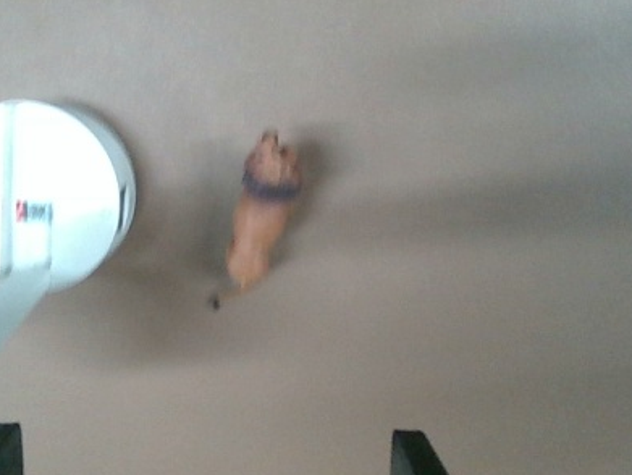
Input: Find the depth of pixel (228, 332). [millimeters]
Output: ~426mm.
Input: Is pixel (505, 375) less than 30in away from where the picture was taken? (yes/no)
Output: Yes.
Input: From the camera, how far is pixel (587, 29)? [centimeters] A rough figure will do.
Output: ~38cm.
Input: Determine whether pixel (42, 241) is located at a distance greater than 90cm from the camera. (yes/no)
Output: No.
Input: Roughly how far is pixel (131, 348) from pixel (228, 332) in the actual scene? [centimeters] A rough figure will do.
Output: ~7cm.
